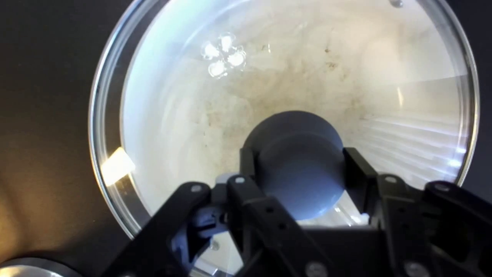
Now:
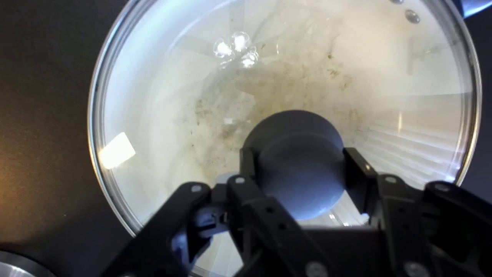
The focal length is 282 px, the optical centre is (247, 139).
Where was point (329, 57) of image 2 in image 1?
[327, 50]
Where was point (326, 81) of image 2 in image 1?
[325, 73]
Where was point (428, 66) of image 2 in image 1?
[422, 48]
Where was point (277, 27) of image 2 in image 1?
[274, 28]
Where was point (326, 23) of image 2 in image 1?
[320, 19]
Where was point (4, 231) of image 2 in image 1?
[42, 239]
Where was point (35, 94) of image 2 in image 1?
[64, 110]
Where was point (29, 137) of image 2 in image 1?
[60, 150]
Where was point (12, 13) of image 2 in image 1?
[43, 41]
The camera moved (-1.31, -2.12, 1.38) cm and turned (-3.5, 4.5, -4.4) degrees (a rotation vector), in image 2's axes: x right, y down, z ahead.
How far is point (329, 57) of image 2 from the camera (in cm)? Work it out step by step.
Match in image 1: (327, 50)
Lens distortion: small
Corrected for the turn = (327, 50) rotated by (3.5, -4.5, 4.4) degrees = (312, 38)
Disparity in y = 38 - 57 = -19 px
Pixels from centre = 38 - 139 = -101 px
Depth = (focal length × move down - pixels from centre × move ahead) / disparity = (282 × (-2.12) - (-101) × 1.38) / (-19) = (-597.84 - (-139.38)) / (-19) = -458.46 / (-19) = 24.1 cm
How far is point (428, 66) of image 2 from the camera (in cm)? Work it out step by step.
Match in image 1: (422, 48)
Lens distortion: small
Corrected for the turn = (422, 48) rotated by (3.5, -4.5, 4.4) degrees = (403, 46)
Disparity in x = 403 - 428 = -25 px
Pixels from centre = 403 - 247 = 156 px
Depth = (focal length × move right - pixels from centre × move ahead) / disparity = (282 × (-1.31) - 156 × 1.38) / (-25) = (-369.42 - 215.28) / (-25) = -584.7 / (-25) = 23.4 cm
